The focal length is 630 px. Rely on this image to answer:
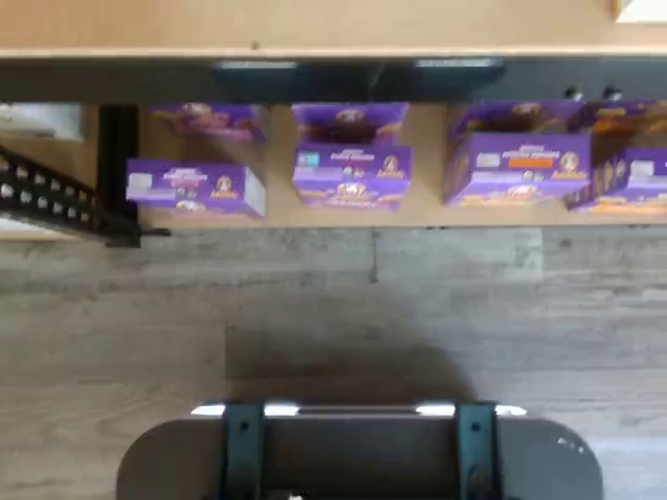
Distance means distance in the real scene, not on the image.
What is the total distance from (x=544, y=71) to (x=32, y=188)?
0.552 m

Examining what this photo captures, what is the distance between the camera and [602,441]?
38.76 inches

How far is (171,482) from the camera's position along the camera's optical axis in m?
0.658

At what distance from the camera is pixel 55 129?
87.7cm

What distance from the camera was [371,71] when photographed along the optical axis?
0.308m

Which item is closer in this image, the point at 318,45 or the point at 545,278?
the point at 318,45

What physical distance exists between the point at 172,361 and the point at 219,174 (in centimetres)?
39.7

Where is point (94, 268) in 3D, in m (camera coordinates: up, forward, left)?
(-0.011, 1.020, 0.401)

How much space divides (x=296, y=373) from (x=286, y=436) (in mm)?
342

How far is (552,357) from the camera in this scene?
99.5 cm

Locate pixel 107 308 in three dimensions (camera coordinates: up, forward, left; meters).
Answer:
(-0.076, 1.015, 0.377)

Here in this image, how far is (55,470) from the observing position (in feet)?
3.279

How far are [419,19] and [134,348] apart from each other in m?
0.849

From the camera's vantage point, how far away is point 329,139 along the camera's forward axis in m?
0.871

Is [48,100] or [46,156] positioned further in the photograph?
[46,156]

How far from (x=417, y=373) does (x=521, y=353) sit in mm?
167

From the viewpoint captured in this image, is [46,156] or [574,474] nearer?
[574,474]

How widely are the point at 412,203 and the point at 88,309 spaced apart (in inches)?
21.42

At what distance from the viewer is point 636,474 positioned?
3.215 ft

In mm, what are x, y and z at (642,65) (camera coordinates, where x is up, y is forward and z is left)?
(94, 302, -143)

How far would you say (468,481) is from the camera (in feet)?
2.041

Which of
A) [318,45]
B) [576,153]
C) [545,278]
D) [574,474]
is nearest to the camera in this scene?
[318,45]

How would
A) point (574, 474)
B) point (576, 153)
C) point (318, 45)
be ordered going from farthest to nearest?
1. point (576, 153)
2. point (574, 474)
3. point (318, 45)
